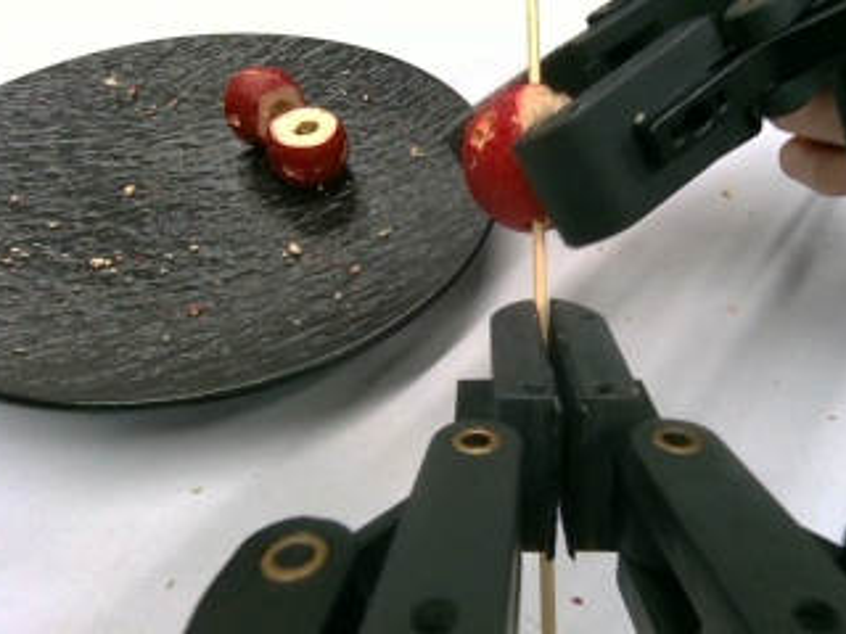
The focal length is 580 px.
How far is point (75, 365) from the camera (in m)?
0.150
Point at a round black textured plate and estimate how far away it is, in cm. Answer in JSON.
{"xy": [122, 294], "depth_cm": 17.8}
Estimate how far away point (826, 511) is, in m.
0.159
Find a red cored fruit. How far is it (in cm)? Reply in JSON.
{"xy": [524, 101], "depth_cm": 9.2}
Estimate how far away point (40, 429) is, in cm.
15.9
